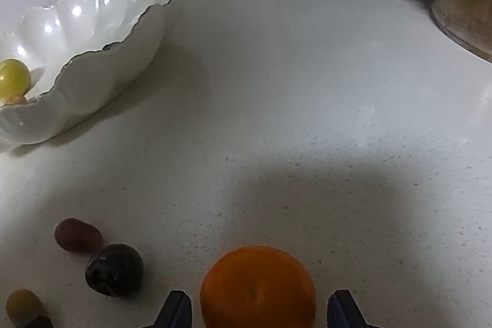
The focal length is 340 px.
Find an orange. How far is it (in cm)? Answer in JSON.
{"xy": [257, 300], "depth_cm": 11.3}
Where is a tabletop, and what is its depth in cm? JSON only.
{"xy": [363, 160], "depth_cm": 18.2}
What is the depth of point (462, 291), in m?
0.13
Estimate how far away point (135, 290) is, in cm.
14.4
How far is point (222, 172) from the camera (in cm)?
19.0
